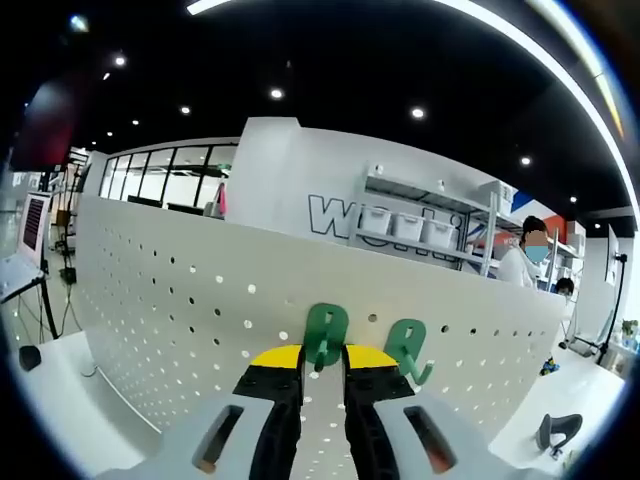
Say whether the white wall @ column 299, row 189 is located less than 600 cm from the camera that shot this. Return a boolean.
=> true
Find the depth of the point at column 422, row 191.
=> 200 cm
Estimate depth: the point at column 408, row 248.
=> 241 cm
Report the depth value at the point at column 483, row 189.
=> 211 cm
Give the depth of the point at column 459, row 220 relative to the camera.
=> 240 cm
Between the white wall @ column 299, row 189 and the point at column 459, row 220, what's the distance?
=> 216 cm
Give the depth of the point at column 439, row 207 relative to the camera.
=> 239 cm
